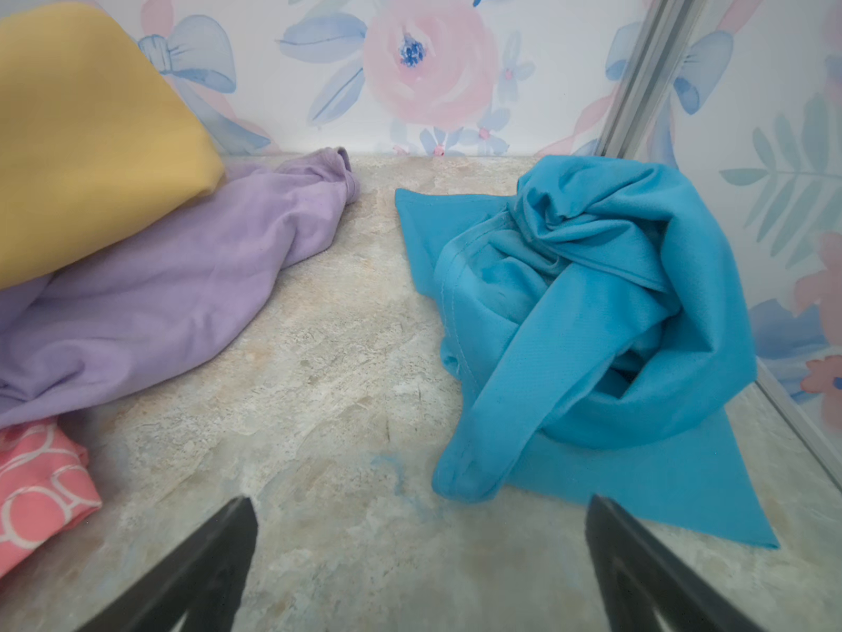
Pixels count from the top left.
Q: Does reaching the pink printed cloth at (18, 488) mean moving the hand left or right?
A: left
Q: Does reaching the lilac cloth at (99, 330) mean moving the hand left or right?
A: left
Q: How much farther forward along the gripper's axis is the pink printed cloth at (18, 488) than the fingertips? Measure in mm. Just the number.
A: 38
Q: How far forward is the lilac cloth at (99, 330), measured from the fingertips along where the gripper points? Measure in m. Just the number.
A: 0.105
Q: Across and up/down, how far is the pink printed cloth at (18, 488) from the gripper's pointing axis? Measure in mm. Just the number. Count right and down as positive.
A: -161, 35
